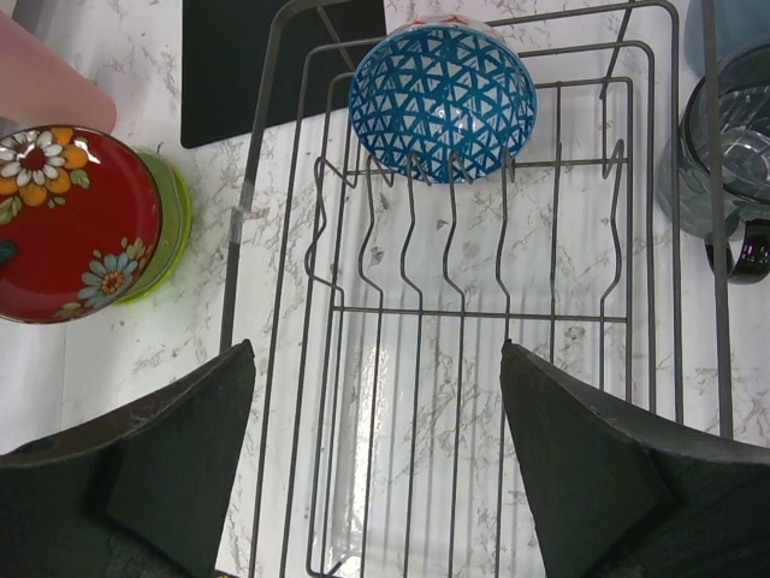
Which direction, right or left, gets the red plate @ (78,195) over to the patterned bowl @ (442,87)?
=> right
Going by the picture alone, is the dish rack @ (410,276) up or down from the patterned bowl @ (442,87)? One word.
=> down
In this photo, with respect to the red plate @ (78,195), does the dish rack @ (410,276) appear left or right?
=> right
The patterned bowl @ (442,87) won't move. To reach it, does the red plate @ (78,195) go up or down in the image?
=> up
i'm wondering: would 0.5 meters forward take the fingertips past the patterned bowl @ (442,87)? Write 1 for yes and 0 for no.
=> 1
